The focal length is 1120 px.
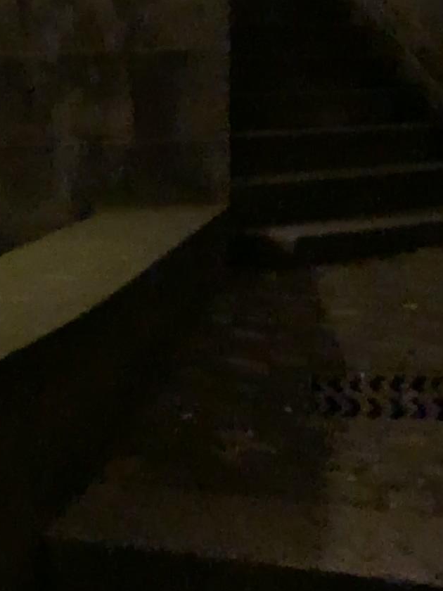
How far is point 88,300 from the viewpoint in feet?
8.03

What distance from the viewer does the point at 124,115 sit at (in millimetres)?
4557

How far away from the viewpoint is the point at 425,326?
3662 mm

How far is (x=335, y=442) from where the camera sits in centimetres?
258

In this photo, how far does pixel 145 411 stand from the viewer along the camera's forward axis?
2.79 meters

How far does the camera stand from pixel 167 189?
4.61 m

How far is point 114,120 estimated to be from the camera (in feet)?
15.0
